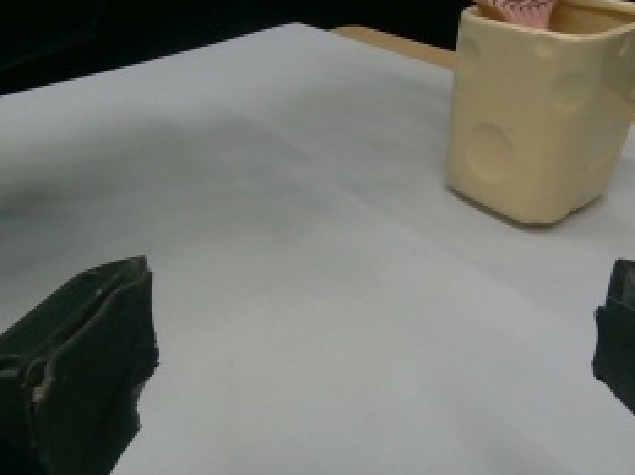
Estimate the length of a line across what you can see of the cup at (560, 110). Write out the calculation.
True size ~ 9.7 cm
Endpoints: (452, 92), (629, 122)
Apparent size = sqrt((629 - 452)**2 + (122 - 92)**2) = 180 px
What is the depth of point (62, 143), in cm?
43.7
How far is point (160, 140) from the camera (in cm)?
43.1
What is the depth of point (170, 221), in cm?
33.5
